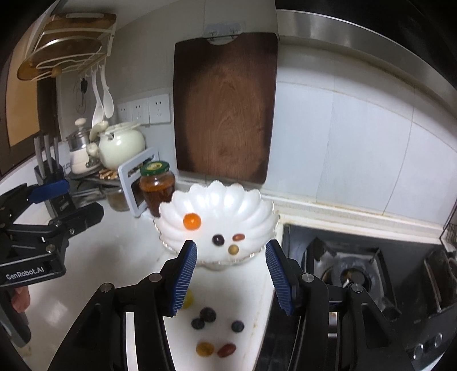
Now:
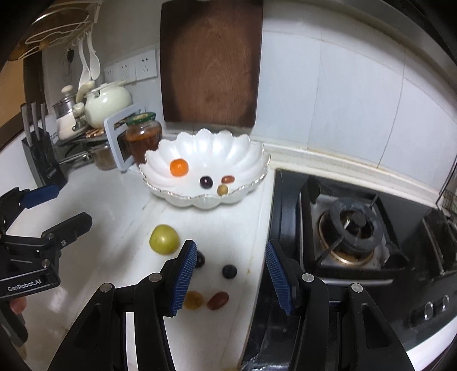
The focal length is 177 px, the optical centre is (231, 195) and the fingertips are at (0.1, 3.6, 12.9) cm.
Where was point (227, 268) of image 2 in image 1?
[236, 324]
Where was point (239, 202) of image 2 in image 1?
[248, 262]
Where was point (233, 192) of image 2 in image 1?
[243, 251]
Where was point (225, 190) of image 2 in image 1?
[236, 250]
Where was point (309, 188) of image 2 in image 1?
[314, 248]
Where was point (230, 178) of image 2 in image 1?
[241, 236]
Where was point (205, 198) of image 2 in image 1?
[217, 264]
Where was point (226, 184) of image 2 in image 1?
[236, 242]
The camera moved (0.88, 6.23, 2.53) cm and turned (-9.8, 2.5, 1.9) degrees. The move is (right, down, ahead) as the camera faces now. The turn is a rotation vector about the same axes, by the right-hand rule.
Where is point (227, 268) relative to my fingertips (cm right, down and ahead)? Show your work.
In image 1: (236, 324)
Lens distortion: too large to triangulate
Depth ≈ 23.7 cm
Right of the camera ≈ -0.5 cm
Down from the camera ≈ 10.5 cm
Offset = (right, down, depth) − fingertips = (-0.5, 10.5, 23.7) − (0.1, 3.6, 12.9) = (-0.6, 6.9, 10.8) cm
Between the fingers? no
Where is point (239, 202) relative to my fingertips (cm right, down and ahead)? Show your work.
In image 1: (248, 262)
Lens distortion: too large to triangulate
Depth ≈ 35.9 cm
Right of the camera = (x − centre x) × depth / focal length = (239 − 231) × 35.9 / 177 = 1.6 cm
Down from the camera = (y − centre y) × depth / focal length = (202 − 195) × 35.9 / 177 = 1.4 cm
Offset = (right, down, depth) − fingertips = (1.6, 1.4, 35.9) − (0.1, 3.6, 12.9) = (1.5, -2.2, 23.0) cm
Between the fingers? no
